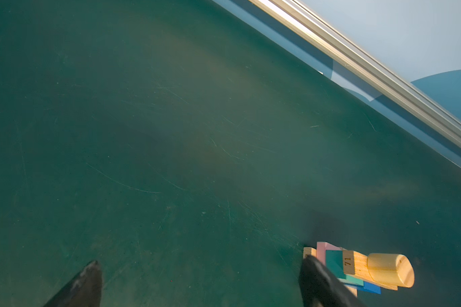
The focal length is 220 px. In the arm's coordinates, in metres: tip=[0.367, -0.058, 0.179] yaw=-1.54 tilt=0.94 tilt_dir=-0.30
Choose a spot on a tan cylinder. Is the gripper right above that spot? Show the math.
Tan cylinder: at (389, 267)
Spot straight below the gripper: (133, 252)
Error right in the image ≈ 0.261 m
Error up in the image ≈ -0.017 m
Image right, in the arm's axes = (cos(yaw), sin(yaw)) = (cos(-1.54), sin(-1.54)) = (0.031, -1.000)
Image up, in the arm's axes = (-sin(yaw), cos(yaw)) = (1.000, 0.031)
Move = error right × image right + error up × image up = 0.261 × (0.031, -1.000) + (-0.017) × (1.000, 0.031) = (-0.009, -0.262) m
Target = tip + move = (0.367, -0.058) + (-0.009, -0.262) = (0.358, -0.320) m
Distance to move = √((-0.009)² + (-0.262)²) = 0.262 m
Lined up (within 0.02 m)? 0.262 ≥ 0.02, so no
